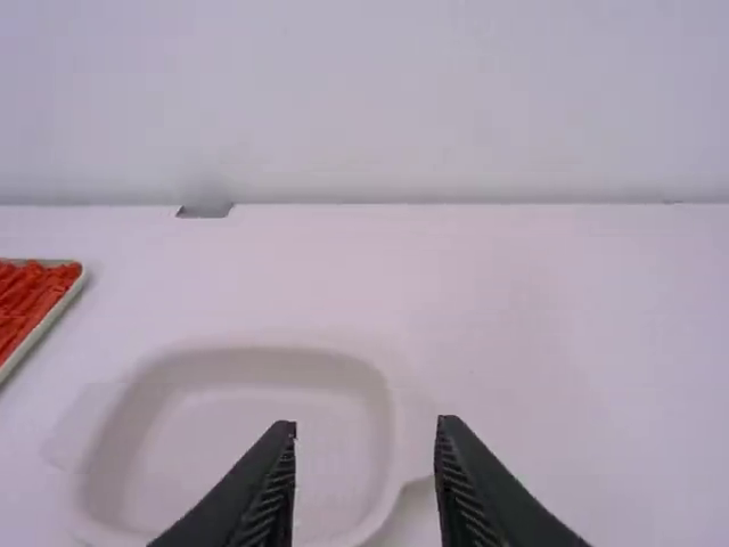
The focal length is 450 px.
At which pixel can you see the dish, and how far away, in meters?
[229, 438], 0.307 meters

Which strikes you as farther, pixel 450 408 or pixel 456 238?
pixel 456 238

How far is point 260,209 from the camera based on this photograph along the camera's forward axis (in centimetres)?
55.4

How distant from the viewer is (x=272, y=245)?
49.2cm

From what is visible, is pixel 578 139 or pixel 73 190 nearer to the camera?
pixel 578 139

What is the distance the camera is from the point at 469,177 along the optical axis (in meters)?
0.551

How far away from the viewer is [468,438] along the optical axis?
8.0 centimetres

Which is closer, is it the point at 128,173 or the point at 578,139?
the point at 578,139

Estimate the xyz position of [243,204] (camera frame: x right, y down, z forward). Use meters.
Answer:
(-0.162, -0.098, 0.588)

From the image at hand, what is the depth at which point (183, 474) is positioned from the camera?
0.287 m

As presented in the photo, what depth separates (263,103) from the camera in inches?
20.10

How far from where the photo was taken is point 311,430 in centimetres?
31.0

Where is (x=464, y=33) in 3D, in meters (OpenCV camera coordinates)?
(0.101, -0.253, 0.457)

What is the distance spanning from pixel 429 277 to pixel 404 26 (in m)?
0.259

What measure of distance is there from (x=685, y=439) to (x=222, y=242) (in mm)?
451

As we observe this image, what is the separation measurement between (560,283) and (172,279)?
38.3 centimetres

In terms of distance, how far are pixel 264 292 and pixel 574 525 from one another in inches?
12.10

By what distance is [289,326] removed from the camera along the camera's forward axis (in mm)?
392
